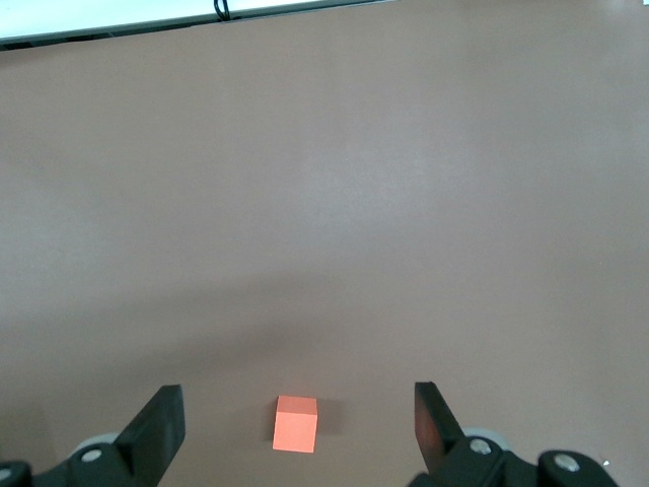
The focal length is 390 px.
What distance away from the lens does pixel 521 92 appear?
0.633 meters

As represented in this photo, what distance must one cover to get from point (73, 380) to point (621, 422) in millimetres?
922

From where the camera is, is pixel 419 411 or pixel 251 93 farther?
pixel 251 93

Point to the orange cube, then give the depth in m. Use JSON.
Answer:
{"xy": [295, 423], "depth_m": 0.594}

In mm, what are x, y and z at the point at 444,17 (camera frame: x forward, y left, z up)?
(624, -188, 364)

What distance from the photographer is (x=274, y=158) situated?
0.626m

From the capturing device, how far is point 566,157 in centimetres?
64.1

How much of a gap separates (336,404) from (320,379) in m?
0.049

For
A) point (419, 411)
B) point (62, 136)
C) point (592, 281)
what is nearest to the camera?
point (419, 411)

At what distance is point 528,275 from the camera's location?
2.131ft

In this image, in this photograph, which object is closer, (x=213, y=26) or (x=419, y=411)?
(x=419, y=411)

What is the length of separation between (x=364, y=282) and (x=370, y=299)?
0.030 metres

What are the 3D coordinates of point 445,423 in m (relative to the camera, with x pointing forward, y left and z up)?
(0.117, -0.036, -0.054)

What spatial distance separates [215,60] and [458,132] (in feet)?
1.327

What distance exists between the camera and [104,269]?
2.049 feet

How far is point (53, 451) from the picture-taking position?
635 millimetres

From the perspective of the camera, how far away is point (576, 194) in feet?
2.115

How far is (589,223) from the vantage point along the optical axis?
0.648 metres
